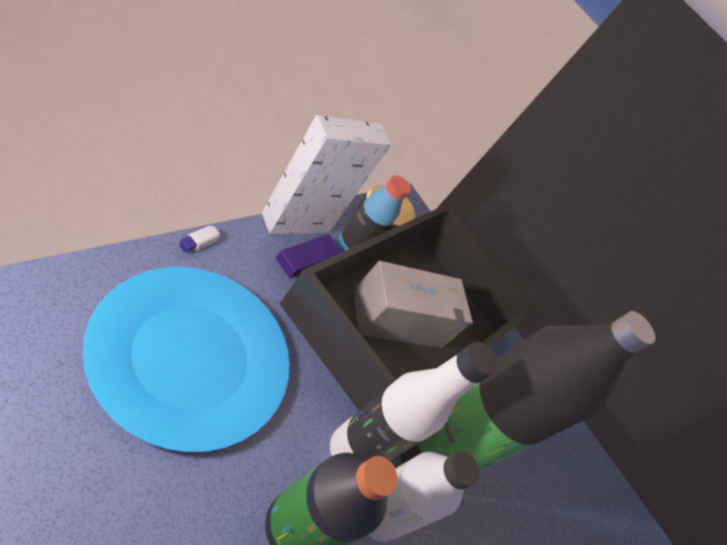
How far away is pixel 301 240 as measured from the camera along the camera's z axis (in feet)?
2.520

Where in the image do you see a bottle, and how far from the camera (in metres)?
[413,406], 0.507 metres

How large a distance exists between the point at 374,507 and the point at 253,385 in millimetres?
209

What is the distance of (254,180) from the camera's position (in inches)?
68.46

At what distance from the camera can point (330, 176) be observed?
687 millimetres

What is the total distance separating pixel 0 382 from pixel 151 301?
0.155 m

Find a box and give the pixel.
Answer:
(411, 305)

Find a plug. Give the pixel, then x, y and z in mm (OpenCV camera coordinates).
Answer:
(199, 239), at (-193, -39, 666)

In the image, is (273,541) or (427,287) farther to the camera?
(427,287)

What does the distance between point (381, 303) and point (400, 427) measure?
0.638 feet

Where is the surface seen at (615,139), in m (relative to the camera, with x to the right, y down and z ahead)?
(0.402, -0.212, 0.902)

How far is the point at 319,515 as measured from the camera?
17.83 inches

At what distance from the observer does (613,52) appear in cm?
87.3

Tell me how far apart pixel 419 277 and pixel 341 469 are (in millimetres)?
319

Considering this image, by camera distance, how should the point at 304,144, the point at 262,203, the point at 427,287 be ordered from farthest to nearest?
the point at 262,203
the point at 427,287
the point at 304,144

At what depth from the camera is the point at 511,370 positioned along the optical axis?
20.48 inches

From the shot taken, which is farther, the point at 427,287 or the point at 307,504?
the point at 427,287

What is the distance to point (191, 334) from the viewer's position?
60.7cm

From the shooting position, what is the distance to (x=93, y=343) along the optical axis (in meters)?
0.542

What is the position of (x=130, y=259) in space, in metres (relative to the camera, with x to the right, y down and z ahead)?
(-0.258, -0.015, 0.627)
